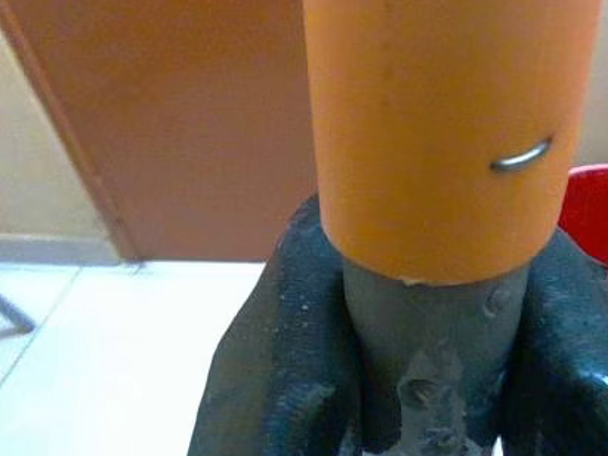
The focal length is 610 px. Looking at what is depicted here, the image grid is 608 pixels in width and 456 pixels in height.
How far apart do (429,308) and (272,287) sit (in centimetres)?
1.8

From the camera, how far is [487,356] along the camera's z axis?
0.07m

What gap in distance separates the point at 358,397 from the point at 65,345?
116.9 cm

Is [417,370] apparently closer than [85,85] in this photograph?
Yes

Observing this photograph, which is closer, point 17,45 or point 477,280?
point 477,280

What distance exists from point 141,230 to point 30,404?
345mm

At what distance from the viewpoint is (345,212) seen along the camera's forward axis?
0.193 ft

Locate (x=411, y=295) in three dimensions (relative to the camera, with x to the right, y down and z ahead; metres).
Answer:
(0.011, 0.007, 0.059)

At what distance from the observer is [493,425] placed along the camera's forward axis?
0.07 metres

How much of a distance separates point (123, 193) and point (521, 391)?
1.12 m

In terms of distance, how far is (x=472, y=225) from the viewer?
0.05m

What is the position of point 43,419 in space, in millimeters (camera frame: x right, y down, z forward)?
(-415, 306, 1034)

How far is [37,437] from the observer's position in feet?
3.33

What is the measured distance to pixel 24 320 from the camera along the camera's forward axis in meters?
1.18

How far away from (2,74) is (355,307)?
3.579 feet

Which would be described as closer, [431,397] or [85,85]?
[431,397]

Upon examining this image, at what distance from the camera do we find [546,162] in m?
0.06

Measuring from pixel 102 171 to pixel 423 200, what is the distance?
1115mm

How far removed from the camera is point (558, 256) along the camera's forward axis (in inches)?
2.63

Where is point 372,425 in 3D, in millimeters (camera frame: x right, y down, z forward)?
(9, 24, 76)

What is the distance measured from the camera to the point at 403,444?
0.07m
